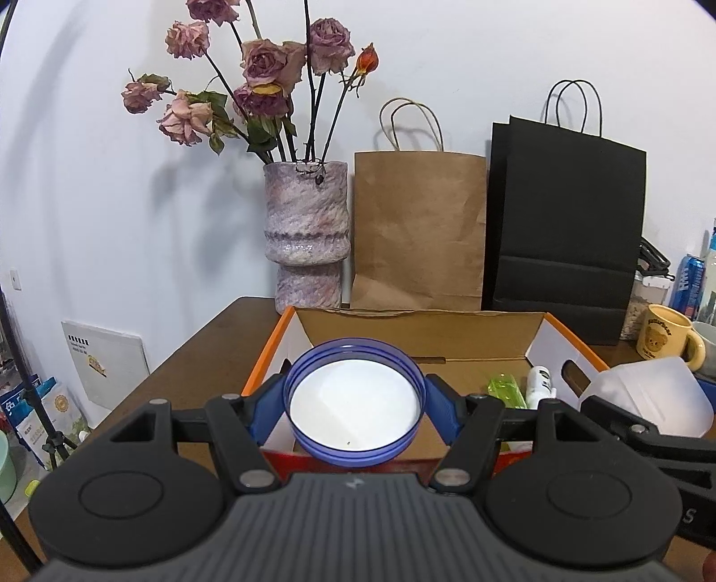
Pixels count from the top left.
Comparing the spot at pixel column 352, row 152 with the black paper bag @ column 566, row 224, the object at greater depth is the spot at pixel column 352, row 152.
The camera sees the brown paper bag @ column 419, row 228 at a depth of 19.1 in.
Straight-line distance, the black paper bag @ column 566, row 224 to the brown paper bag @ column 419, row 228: 8.9 in.
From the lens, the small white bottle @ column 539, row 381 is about 12.4 in away.
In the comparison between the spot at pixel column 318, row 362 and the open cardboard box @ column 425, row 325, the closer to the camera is the spot at pixel column 318, row 362.
